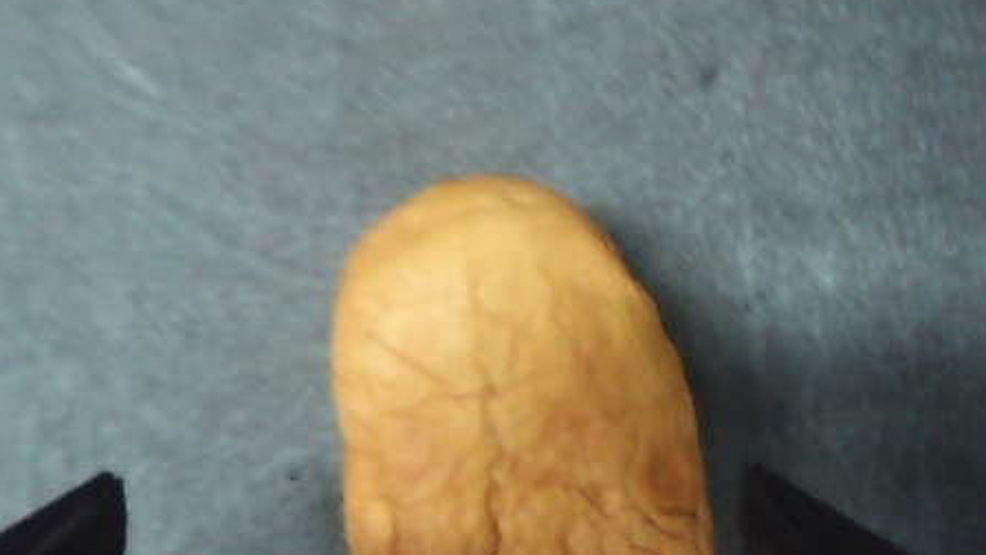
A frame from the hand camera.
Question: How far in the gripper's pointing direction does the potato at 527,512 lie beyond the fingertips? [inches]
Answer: Roughly 0.3in

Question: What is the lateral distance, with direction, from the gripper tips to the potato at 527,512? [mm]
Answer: Right by 12mm

